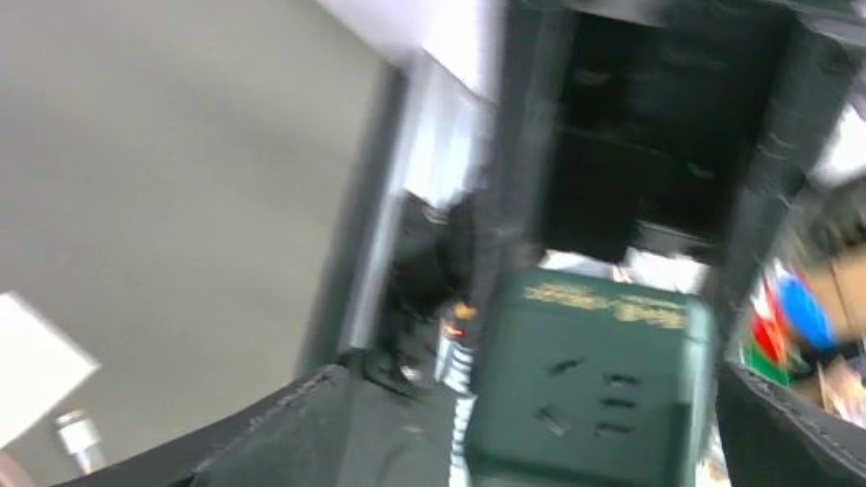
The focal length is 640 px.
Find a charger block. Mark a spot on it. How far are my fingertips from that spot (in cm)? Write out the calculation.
Where the fingertips would meet: pixel (530, 378), depth ≈ 14.9 cm
Charger block: pixel (592, 409), depth ≈ 15.3 cm
Forward = object depth - fingertip depth = 15.3 - 14.9 = 0.4 cm
Right of the fingertips ≈ 1.5 cm
Down from the fingertips ≈ 0.8 cm
Total distance = sqrt(forward^2 + right^2 + down^2) = sqrt(0.4^2 + 1.5^2 + 0.8^2) = 1.7 cm
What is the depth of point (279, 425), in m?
0.110
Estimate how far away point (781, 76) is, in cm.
18.0
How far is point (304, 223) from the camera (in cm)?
51.4
